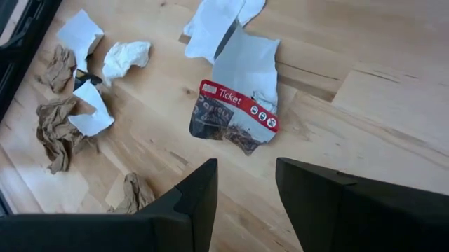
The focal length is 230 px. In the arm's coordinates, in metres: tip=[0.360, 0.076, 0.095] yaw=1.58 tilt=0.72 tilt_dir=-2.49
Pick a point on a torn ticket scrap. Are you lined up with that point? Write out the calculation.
Torn ticket scrap: pixel (235, 105)
Going straight down, the gripper lands at: (292, 168)
Offset right in the picture: about -0.045 m
Offset up in the picture: about 0.059 m
Picture right, in the arm's axes = (cos(yaw), sin(yaw)) = (cos(1.58), sin(1.58)) = (-0.009, 1.000)
Picture up, in the arm's axes = (-sin(yaw), cos(yaw)) = (-1.000, -0.009)
Move = offset right * picture right + offset up * picture up = -0.045 * (-0.009, 1.000) + 0.059 * (-1.000, -0.009) = (-0.059, -0.046) m
Goal = tip + move = (0.360, 0.076) + (-0.059, -0.046) = (0.301, 0.030) m
Length of the move = sqrt((-0.059)^2 + (-0.046)^2) = 0.075 m
Lined up (within 0.02 m)? 0.075 >= 0.02, so no
